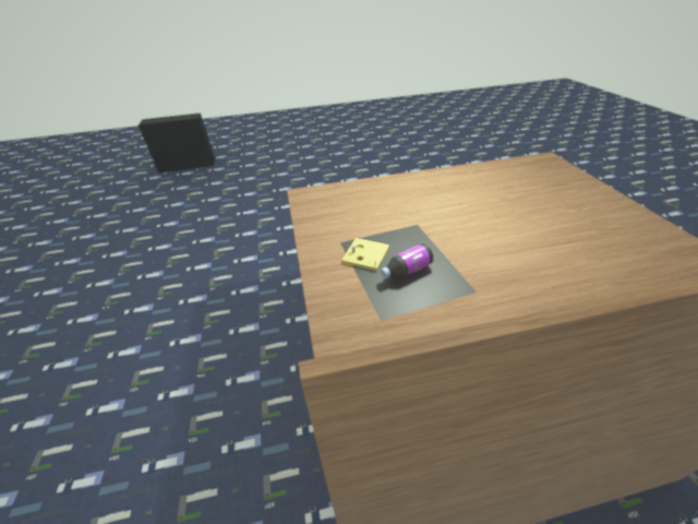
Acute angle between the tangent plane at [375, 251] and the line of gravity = 90°
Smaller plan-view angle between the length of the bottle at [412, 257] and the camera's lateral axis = 32°
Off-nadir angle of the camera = 50°
